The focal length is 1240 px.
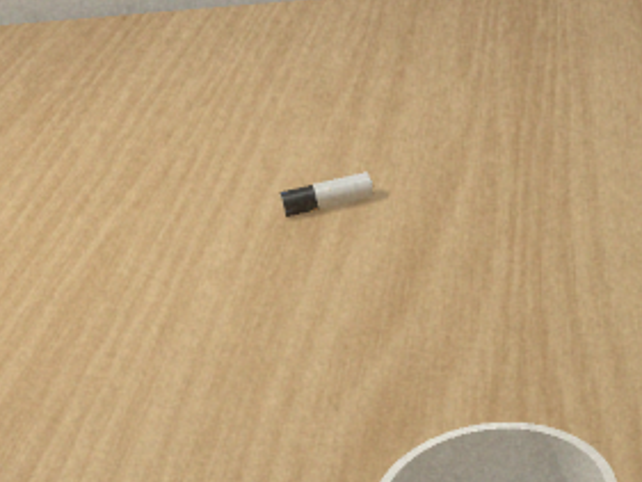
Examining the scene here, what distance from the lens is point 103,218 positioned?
0.731 metres

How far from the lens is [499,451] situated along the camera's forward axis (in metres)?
0.370

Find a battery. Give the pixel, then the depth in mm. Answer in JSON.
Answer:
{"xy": [325, 195], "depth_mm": 688}

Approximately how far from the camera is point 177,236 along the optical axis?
69.5 centimetres

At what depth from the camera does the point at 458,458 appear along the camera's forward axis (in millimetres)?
370
